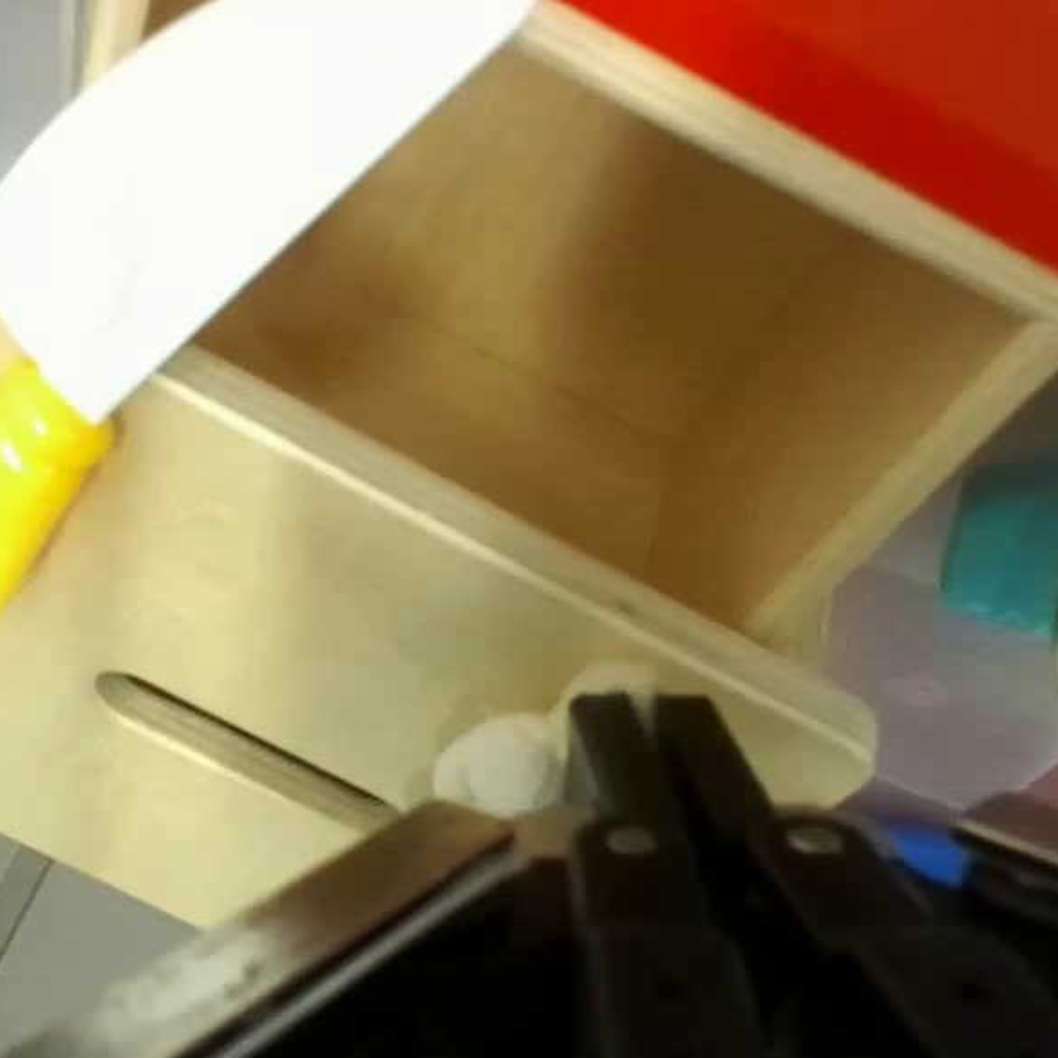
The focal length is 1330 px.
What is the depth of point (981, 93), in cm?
13.3
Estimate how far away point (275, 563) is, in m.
0.188
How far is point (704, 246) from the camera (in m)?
0.245
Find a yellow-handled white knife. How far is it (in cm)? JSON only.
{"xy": [210, 201], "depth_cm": 14.1}
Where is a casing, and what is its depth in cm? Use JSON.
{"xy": [301, 588], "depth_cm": 19.1}
